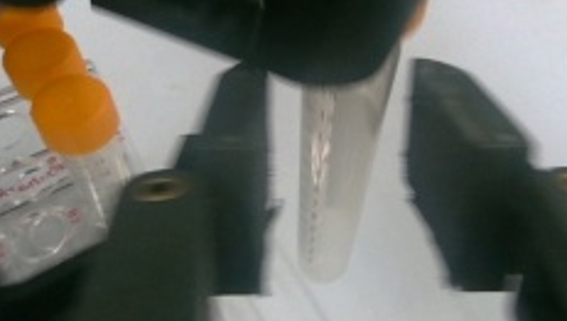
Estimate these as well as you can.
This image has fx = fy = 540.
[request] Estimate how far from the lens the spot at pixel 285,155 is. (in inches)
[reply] 11.1 in.
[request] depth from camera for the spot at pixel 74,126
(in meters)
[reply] Roughly 0.137 m.
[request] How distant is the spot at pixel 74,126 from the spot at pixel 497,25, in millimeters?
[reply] Looks like 292 mm.
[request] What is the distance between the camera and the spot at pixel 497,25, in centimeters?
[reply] The spot at pixel 497,25 sits about 34.0 cm away.
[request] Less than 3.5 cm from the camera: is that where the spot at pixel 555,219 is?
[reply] no
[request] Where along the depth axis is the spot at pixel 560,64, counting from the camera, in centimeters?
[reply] Looks like 32.2 cm.
